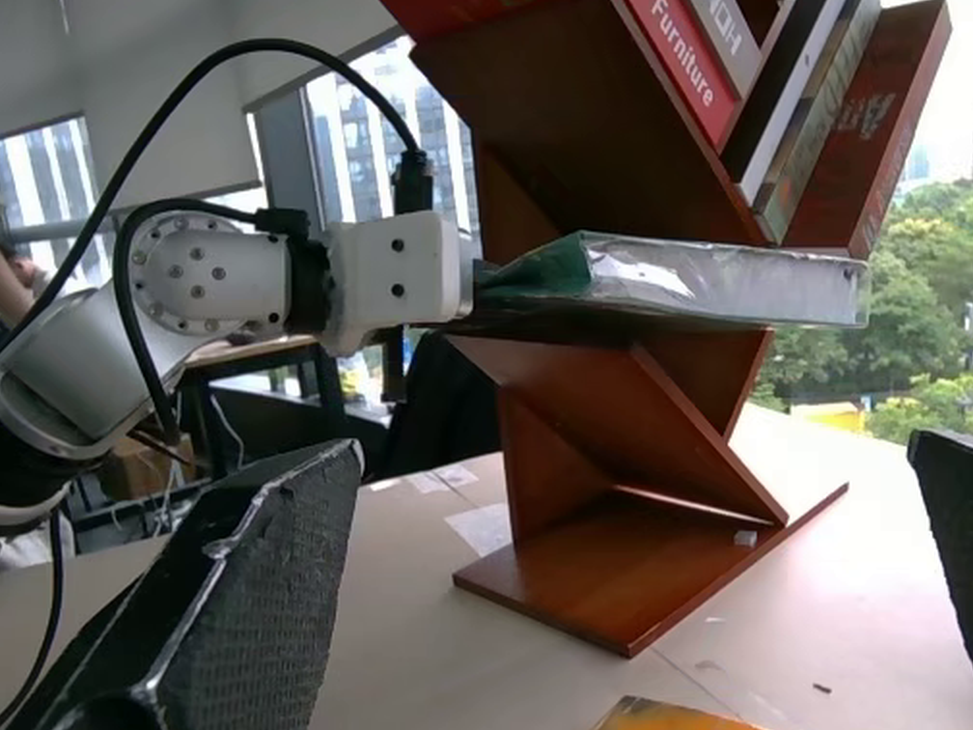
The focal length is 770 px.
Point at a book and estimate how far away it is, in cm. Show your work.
Location: (838, 217)
Edge pixels: (839, 112), (910, 143)
Size in pixels = sqrt((910 - 839)**2 + (143 - 112)**2) = 77 px
Actual size ~ 4.3 cm
Depth = focal length * actual size / size in pixels = 770 * 4.3 / 77 = 43.0 cm
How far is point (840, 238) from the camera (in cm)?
40.0
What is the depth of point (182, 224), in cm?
32.0
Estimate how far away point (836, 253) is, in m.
0.398
